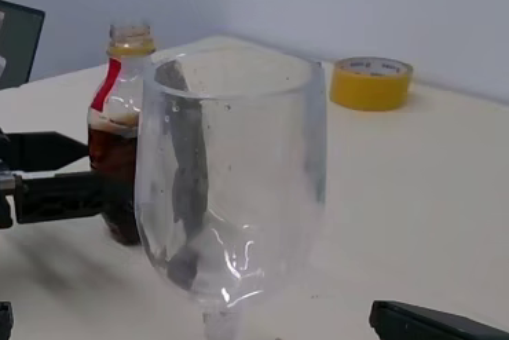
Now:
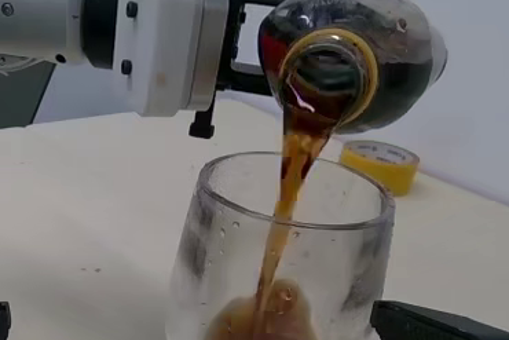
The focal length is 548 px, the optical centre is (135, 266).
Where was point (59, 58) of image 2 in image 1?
moved
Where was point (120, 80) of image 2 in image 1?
moved
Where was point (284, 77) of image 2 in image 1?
moved
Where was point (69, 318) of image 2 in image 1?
[72, 254]
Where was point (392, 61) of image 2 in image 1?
moved
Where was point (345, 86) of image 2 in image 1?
moved
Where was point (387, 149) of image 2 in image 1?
[381, 63]
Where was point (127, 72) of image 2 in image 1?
moved
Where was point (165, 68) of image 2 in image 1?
moved
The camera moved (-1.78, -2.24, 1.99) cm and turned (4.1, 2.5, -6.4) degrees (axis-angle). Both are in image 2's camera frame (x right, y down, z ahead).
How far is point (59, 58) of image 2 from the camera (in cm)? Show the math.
Same point in image 1: it moved, so can't triangulate
Depth ≈ 25.7 cm
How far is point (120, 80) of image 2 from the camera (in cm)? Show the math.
Same point in image 1: it moved, so can't triangulate
Depth ≈ 21.0 cm
